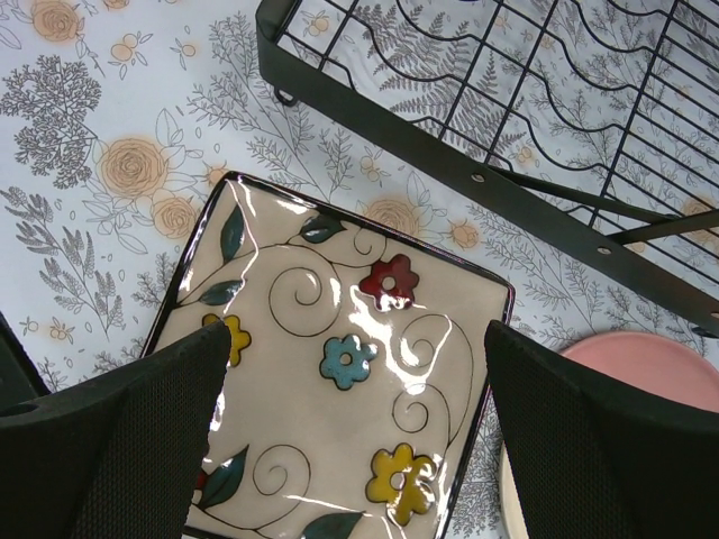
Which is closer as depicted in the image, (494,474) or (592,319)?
(494,474)

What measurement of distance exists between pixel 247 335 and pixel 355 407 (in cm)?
8.3

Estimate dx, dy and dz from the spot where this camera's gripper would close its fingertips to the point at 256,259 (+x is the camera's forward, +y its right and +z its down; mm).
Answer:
(131, -64, -28)

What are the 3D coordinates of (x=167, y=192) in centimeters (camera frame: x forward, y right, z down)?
(28.3, -12.4, -5.3)

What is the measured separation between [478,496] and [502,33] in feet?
1.129

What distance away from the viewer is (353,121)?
273 mm

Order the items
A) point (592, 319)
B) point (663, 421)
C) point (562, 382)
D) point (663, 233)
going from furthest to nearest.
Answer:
point (592, 319)
point (663, 233)
point (562, 382)
point (663, 421)

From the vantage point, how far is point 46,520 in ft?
0.216

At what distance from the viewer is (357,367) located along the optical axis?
0.942ft

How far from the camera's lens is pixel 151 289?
0.276 meters

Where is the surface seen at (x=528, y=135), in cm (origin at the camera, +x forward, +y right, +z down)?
(33.6, 12.9, -10.6)

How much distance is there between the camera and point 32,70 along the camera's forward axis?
27.4 cm

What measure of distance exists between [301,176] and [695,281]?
0.318 metres

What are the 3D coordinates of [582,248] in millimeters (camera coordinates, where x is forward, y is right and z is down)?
(294, 149, -17)

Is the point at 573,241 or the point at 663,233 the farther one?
the point at 573,241

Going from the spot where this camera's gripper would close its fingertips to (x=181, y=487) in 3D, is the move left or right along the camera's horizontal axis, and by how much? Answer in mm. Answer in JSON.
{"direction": "left", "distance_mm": 43}

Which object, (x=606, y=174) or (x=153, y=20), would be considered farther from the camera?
(x=606, y=174)

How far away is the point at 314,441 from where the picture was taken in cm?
27.8

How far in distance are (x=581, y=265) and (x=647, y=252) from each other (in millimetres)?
57

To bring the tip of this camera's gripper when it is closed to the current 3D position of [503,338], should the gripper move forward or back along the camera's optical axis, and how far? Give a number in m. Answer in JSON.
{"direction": "back", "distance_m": 0.023}

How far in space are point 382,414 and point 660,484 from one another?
236mm

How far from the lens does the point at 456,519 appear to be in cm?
30.0

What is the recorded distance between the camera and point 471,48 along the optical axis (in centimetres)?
33.3

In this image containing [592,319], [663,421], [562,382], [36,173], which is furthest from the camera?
[592,319]

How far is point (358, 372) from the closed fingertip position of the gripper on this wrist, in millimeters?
145

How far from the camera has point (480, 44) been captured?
0.324 meters

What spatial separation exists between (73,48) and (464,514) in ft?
1.321
